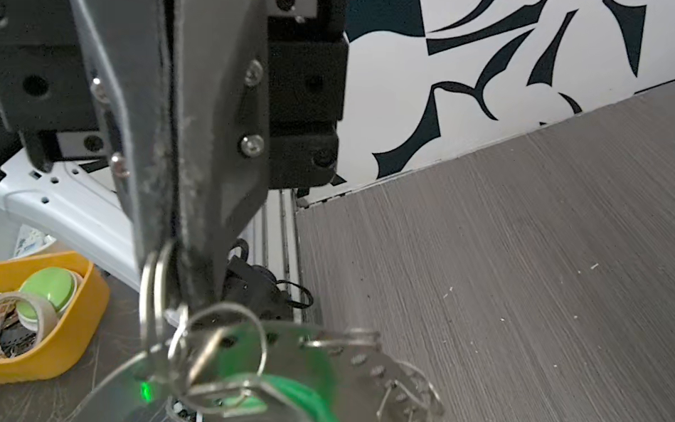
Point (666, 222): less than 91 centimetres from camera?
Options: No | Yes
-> Yes
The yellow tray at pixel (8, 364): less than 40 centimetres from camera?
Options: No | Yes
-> No
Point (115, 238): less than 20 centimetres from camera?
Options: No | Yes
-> No
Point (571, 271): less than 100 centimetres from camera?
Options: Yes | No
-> Yes
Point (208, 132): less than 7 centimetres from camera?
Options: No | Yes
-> No
